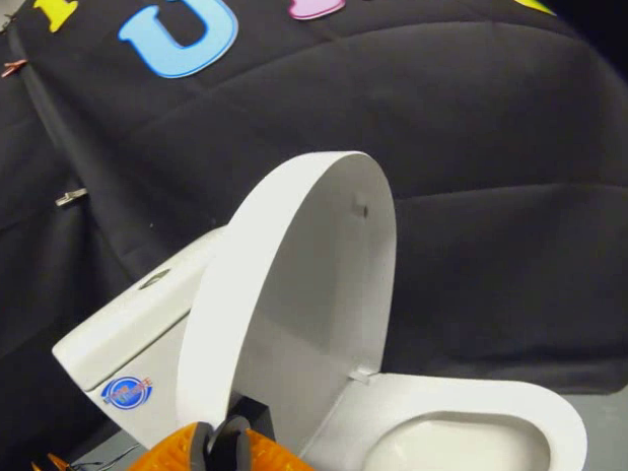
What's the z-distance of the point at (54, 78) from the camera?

Estimated at 32.9 in.

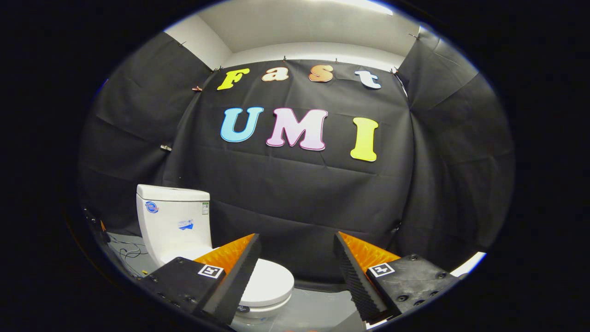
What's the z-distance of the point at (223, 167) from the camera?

Estimated at 36.0 in.

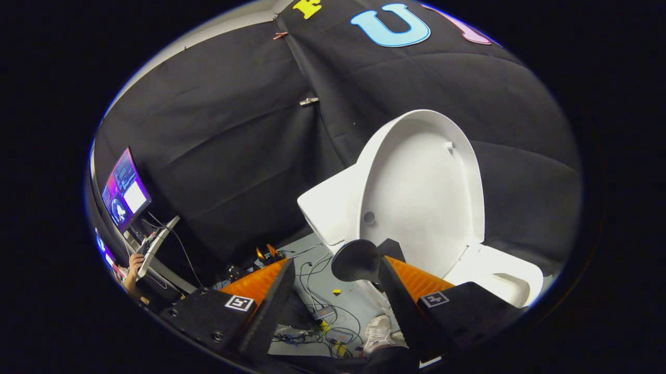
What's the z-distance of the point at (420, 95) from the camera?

Estimated at 18.9 in.

